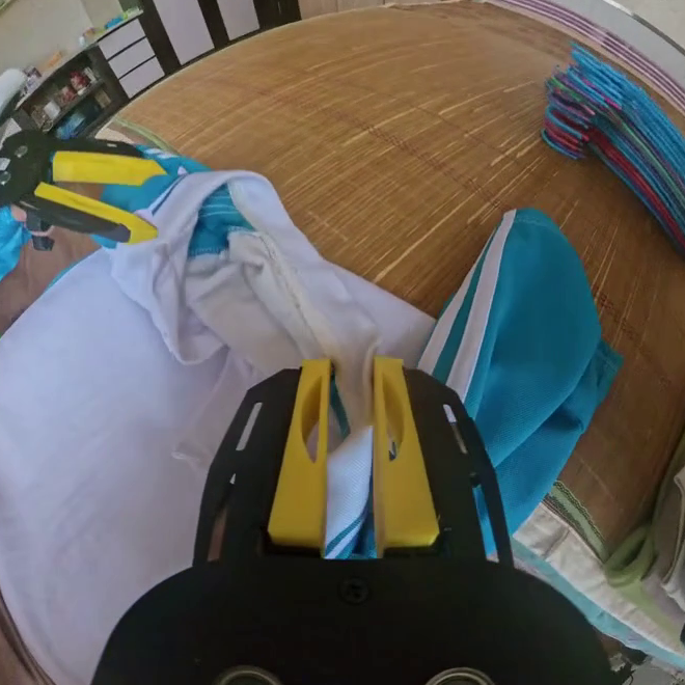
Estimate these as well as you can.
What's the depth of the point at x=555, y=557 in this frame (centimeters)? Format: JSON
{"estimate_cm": 18.4}

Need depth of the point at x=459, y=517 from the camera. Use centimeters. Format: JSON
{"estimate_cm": 5.8}

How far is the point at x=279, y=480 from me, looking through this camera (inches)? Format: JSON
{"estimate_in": 2.7}

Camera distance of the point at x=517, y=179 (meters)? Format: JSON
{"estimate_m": 0.307}

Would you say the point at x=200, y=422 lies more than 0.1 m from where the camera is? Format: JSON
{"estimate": true}

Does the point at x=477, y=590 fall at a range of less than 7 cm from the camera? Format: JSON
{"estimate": true}

